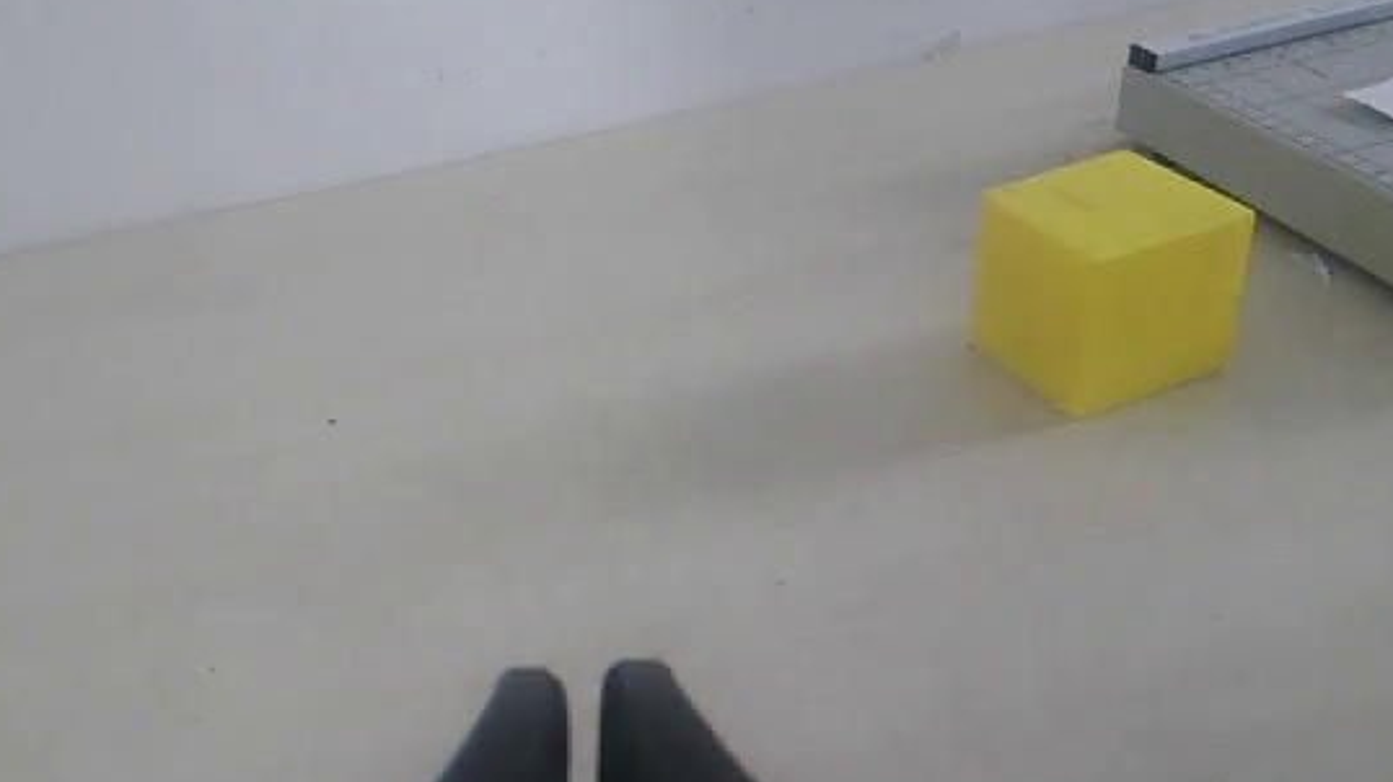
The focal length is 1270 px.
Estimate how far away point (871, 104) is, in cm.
66.4
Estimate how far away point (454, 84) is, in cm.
65.2
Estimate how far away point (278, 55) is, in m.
0.623
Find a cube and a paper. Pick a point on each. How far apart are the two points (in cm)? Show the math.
Cube: at (1114, 262), depth ≈ 39.7 cm
Paper: at (1391, 97), depth ≈ 51.3 cm
Offset across the image ≈ 17.9 cm
Depth offset = 51.3 - 39.7 = 11.6 cm
Distance = sqrt(offset across the image^2 + depth offset^2) = sqrt(17.9^2 + 11.6^2) = 21.3 cm
